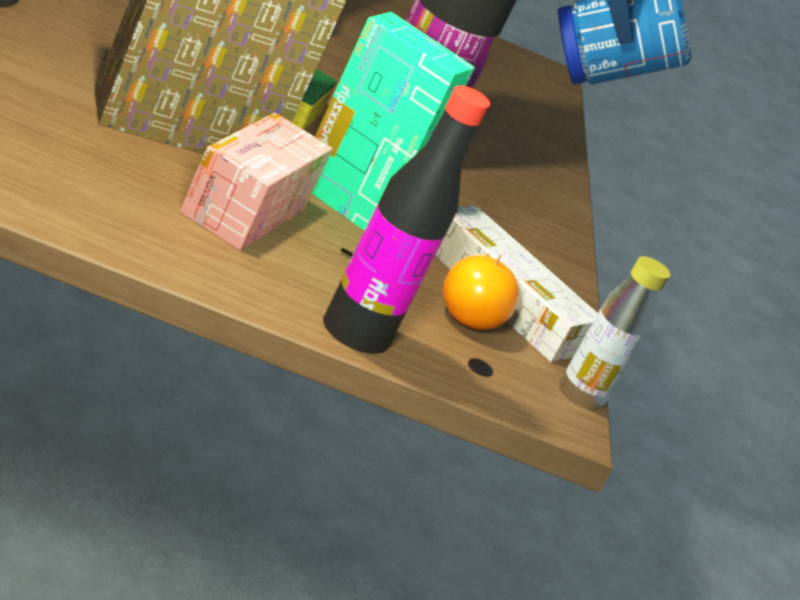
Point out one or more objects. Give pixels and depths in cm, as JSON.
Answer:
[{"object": "jar", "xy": [615, 59], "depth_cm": 197.0}, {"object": "coin", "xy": [480, 367], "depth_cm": 165.4}]

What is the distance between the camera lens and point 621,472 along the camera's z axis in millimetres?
2938

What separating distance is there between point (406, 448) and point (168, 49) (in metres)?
1.147

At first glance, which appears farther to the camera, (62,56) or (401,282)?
(62,56)

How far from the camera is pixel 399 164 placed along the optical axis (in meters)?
1.741

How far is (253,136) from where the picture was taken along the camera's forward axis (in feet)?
5.526

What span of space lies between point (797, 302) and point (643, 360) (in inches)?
23.26

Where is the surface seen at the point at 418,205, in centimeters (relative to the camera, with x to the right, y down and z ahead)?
(1.4, -7.4, 153.1)

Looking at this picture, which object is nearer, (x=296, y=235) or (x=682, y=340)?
(x=296, y=235)

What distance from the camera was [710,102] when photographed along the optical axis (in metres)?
4.473

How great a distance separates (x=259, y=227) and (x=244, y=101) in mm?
142

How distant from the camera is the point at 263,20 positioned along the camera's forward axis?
5.595 ft

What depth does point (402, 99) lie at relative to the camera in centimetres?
172.3

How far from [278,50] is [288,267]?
0.202 metres

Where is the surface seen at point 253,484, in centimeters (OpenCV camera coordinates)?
(-18.9, 23.8, 252.7)

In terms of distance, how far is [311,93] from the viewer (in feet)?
6.171

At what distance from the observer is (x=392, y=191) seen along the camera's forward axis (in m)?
1.542

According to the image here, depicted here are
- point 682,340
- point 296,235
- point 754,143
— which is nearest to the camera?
point 296,235
